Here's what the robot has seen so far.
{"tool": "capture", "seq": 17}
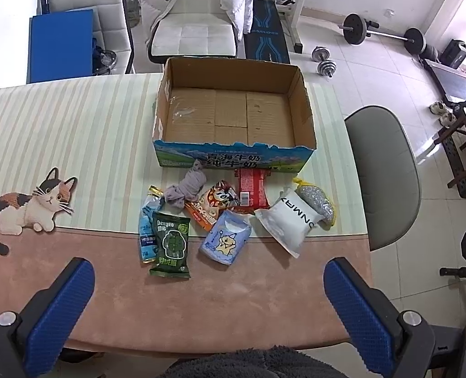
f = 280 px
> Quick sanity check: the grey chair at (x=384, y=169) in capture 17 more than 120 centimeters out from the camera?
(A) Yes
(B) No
B
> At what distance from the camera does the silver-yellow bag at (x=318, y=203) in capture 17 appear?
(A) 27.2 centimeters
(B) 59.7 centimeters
B
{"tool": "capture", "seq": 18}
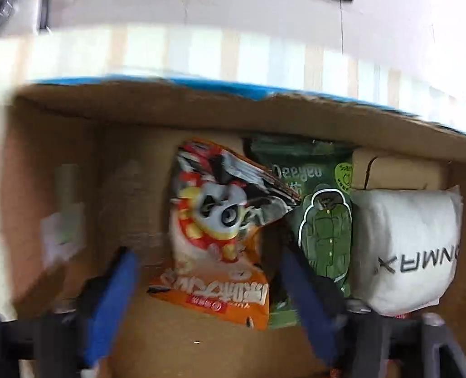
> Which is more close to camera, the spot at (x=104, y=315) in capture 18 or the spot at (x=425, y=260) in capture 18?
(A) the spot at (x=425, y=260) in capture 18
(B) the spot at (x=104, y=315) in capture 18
B
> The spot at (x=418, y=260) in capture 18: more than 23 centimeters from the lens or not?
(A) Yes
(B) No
B
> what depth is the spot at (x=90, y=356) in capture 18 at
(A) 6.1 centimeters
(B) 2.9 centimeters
A
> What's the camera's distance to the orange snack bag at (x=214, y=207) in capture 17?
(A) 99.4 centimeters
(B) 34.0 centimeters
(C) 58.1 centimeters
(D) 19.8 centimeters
C
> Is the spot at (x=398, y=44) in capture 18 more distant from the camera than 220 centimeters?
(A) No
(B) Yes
A
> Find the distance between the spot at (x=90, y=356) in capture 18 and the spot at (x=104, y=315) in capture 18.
1.9 centimeters
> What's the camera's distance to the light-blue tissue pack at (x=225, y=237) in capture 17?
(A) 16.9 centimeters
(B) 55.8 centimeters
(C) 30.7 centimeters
B
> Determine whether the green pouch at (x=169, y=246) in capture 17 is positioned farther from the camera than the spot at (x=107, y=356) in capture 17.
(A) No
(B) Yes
A
